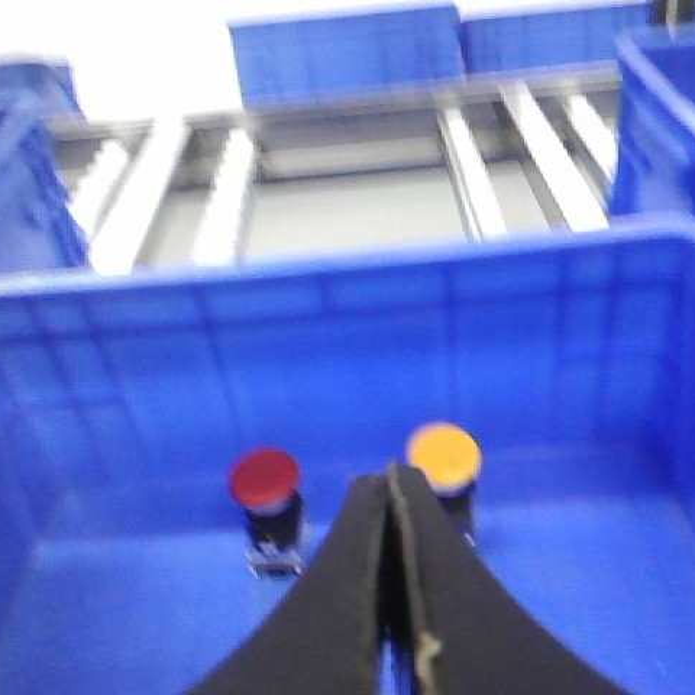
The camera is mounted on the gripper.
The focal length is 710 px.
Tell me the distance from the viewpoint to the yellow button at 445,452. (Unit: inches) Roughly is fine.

15in

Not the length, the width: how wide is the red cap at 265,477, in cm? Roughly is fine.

4cm

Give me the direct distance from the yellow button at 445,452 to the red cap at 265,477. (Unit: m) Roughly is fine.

0.10m

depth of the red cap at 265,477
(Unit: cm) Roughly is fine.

39cm

